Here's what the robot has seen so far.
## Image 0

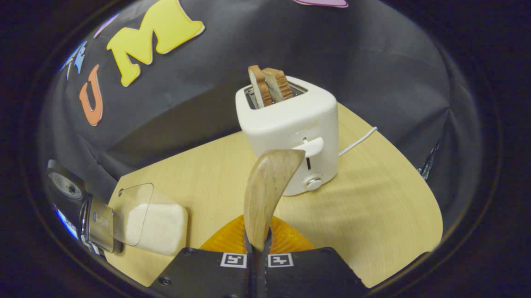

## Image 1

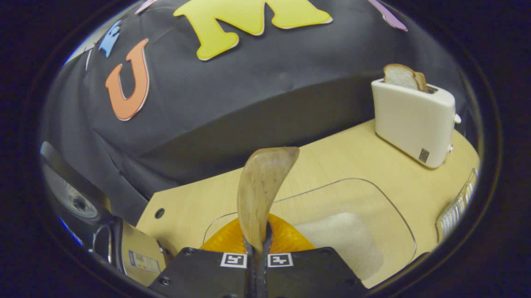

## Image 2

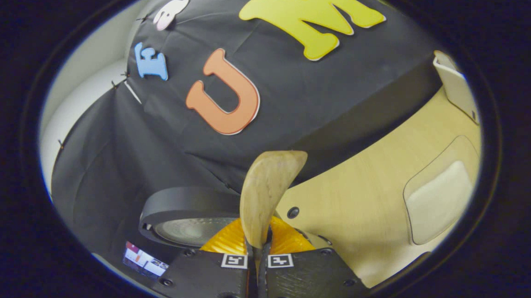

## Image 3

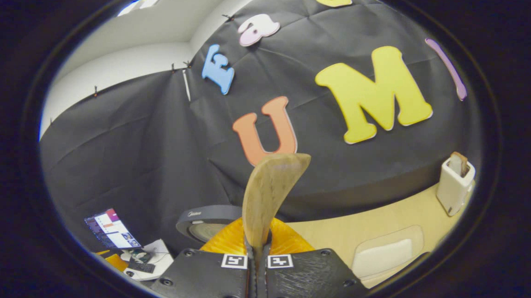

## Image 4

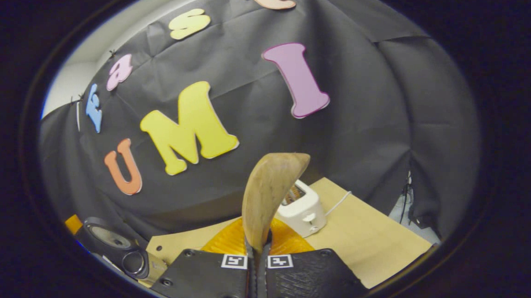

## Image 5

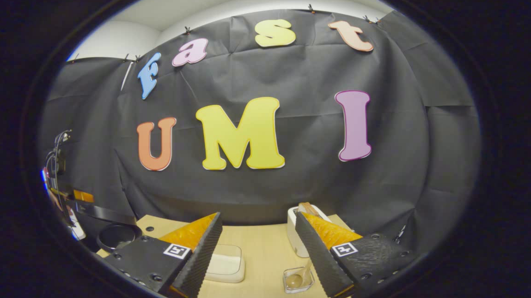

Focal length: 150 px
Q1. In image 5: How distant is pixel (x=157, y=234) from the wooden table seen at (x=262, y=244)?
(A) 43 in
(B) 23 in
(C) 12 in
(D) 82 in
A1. B

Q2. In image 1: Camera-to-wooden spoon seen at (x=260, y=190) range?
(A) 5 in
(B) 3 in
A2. B

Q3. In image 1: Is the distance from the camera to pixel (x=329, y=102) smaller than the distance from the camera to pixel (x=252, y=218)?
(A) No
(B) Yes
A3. A

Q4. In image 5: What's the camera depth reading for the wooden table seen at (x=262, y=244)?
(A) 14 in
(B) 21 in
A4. B

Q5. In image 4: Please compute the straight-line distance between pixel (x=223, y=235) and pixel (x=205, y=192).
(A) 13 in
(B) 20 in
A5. B

